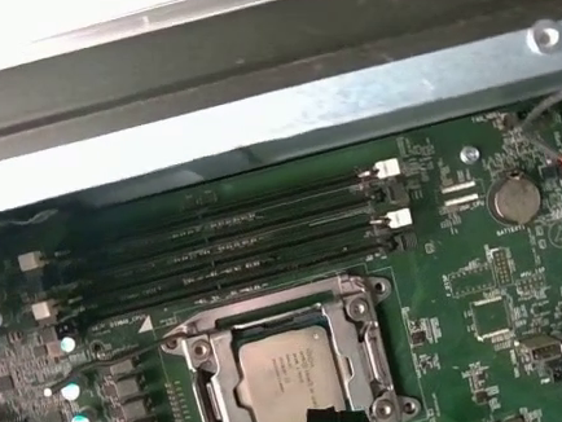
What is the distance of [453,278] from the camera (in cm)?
22.6

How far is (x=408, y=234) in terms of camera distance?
21.5cm

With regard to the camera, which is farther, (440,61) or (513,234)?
(513,234)

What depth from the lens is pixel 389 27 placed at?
7.4cm

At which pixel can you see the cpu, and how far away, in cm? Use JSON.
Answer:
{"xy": [288, 382], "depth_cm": 21.9}

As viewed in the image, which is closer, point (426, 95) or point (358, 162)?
point (426, 95)

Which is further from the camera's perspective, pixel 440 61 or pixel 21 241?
pixel 21 241

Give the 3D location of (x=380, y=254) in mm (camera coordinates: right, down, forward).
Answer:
(44, 19, 225)

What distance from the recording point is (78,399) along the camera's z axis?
228 mm

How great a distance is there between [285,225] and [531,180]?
0.11 meters

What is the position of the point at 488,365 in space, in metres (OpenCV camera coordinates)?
(0.095, 0.071, 0.226)

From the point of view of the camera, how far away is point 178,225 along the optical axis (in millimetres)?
225

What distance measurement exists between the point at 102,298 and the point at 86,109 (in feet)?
0.55

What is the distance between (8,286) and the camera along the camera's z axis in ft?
0.75

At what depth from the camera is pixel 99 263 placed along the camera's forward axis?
0.742 feet

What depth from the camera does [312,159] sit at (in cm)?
22.4

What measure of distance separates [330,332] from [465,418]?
0.252ft
